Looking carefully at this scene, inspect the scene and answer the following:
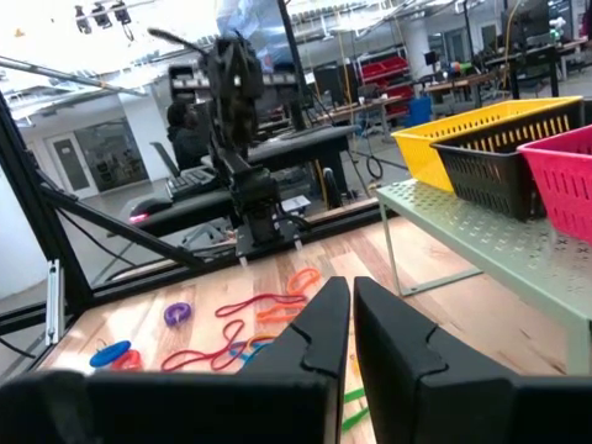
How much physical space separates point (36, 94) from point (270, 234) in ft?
14.797

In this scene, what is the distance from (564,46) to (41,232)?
5.156m

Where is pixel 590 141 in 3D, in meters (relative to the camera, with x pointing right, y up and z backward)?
(0.180, 0.050, -0.236)

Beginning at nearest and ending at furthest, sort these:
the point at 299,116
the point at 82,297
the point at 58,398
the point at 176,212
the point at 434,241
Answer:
the point at 58,398 → the point at 434,241 → the point at 82,297 → the point at 176,212 → the point at 299,116

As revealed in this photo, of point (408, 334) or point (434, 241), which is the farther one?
point (434, 241)

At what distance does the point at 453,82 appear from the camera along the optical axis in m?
4.393

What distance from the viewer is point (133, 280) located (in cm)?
79.9

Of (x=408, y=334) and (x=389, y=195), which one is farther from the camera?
(x=389, y=195)

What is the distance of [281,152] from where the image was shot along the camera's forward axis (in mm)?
1221

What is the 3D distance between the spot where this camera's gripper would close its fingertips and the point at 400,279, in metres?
0.448

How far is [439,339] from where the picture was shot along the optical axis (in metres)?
0.067

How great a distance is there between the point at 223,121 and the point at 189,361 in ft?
1.126

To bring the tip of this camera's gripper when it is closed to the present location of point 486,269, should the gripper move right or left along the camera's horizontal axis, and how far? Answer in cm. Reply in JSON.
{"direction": "right", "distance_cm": 10.1}

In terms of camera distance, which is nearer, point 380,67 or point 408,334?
point 408,334

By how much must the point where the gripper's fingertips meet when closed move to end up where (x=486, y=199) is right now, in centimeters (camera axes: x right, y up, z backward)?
(12.8, 3.7, -18.6)

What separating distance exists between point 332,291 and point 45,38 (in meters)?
5.124

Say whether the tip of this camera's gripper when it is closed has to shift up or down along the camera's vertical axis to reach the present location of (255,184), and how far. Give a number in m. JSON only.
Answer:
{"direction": "up", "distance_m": 0.087}

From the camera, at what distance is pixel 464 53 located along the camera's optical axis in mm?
4557

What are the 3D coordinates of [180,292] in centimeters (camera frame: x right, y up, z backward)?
(-20.1, -12.4, -71.0)

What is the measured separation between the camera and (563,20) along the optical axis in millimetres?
4164

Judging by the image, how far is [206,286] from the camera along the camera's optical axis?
70.8 centimetres

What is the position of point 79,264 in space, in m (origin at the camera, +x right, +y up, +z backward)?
(-0.397, -0.078, -0.752)

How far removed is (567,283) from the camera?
18.7 cm

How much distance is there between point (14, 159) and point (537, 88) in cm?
517.1

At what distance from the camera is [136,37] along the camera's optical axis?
4260 mm

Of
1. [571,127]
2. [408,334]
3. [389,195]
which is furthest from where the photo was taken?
[389,195]

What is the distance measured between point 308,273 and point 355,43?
432.1cm
